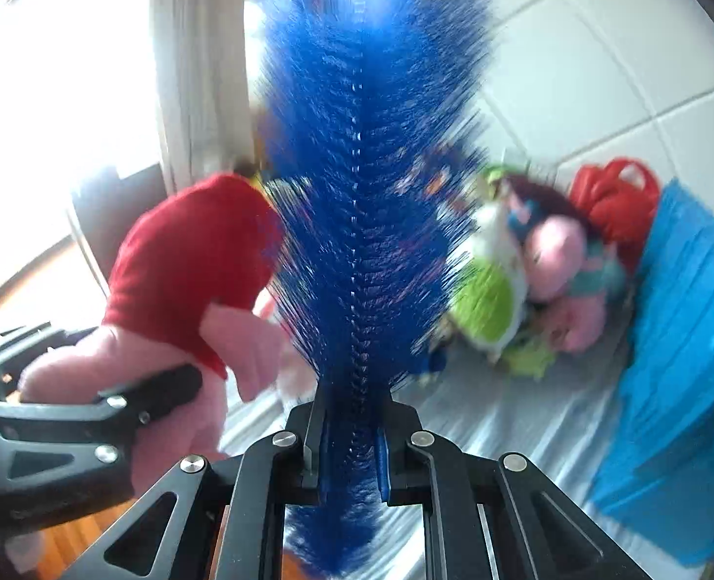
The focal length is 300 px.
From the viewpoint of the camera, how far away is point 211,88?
1335 millimetres

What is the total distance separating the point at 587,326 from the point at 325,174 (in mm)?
390

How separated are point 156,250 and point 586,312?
0.437 m

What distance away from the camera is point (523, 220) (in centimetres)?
33.2

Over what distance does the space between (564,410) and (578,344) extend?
0.284 feet

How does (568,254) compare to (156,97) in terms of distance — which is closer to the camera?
(568,254)

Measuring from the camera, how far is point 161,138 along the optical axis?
3.986 feet

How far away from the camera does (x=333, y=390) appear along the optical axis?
9.7cm

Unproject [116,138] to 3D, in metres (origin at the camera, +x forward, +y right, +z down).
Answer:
(1.114, -1.315, -0.859)

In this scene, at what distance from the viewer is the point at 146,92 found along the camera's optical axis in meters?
1.059

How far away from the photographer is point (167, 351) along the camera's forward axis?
0.117 metres

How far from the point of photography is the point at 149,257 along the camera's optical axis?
4.94 inches

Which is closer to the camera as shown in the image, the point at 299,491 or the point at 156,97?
the point at 299,491

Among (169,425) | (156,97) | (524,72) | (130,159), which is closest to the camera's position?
(169,425)

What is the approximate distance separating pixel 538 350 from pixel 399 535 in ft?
0.875

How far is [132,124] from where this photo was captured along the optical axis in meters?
1.147

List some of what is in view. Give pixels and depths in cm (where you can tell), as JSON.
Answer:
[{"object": "red bag", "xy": [614, 201]}, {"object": "blue bristle brush", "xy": [364, 187], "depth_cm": 7.3}, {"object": "blue box", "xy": [677, 367]}]

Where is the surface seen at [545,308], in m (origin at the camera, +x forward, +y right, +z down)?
(0.345, 0.250, 0.022)
